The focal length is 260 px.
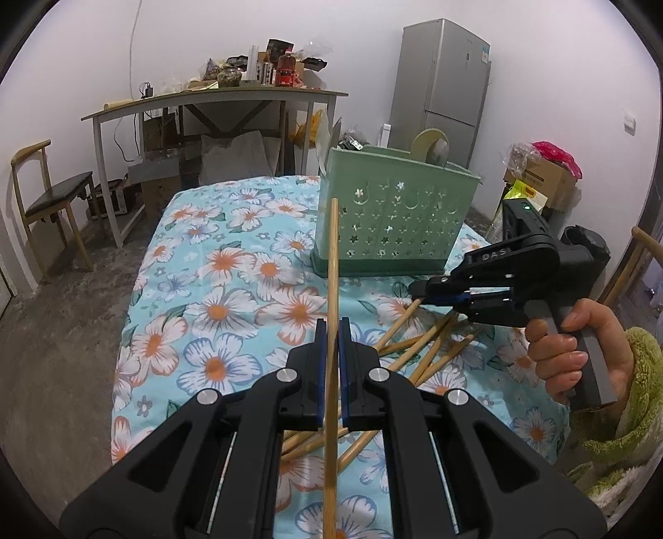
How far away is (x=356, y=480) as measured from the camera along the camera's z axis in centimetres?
11.8

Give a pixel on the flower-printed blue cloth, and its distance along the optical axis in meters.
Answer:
[216,282], 0.235 meters

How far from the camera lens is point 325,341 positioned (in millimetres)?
104

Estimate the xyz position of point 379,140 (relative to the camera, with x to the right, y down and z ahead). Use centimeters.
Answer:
(43.0, -114.4, 214.0)

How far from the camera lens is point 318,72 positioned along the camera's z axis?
1.745 metres

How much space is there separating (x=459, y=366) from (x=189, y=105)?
2085mm

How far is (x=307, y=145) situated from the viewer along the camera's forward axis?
1.494 metres

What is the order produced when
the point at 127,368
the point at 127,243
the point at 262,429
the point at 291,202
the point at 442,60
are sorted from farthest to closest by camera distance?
1. the point at 442,60
2. the point at 127,243
3. the point at 291,202
4. the point at 127,368
5. the point at 262,429

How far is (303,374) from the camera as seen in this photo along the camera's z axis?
0.082 m

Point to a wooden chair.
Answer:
[50,203]

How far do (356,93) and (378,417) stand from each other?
246.0 cm

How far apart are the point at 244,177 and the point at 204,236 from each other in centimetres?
125.2

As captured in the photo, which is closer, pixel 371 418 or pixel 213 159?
pixel 371 418

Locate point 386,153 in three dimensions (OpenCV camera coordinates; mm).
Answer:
(64, -131, 279)

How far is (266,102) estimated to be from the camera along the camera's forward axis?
60.08 inches

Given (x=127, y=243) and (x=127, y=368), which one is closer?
(x=127, y=368)

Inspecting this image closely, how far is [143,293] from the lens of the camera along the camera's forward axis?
0.224 metres

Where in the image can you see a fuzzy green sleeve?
(638, 386)

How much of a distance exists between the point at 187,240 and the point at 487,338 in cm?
38.1

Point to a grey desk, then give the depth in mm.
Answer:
(215,95), 752 mm

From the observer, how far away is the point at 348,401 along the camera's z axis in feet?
0.232
